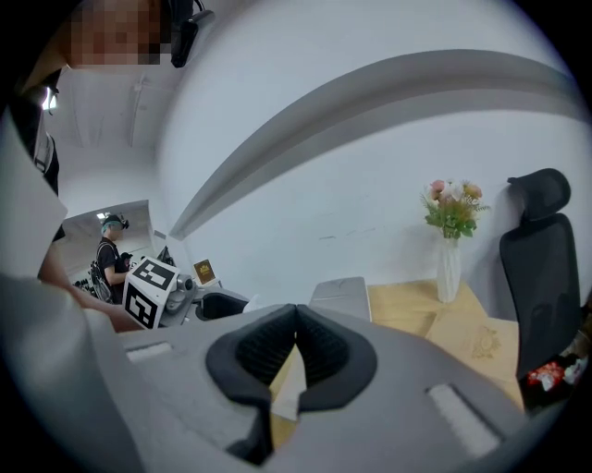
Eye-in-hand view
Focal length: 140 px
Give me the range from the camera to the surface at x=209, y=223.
It's roughly 113.2 centimeters from the lens.
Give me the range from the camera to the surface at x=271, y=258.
It's roughly 83.6 centimeters from the lens.
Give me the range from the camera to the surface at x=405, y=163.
It's roughly 40.6 centimeters from the lens.
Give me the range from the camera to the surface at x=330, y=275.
It's roughly 66.7 centimeters from the lens.
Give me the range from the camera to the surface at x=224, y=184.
It's roughly 89.3 centimeters from the lens.
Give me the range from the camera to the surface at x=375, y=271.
It's roughly 55.2 centimeters from the lens.
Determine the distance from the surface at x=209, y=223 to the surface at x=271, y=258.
About 73.6 centimeters.
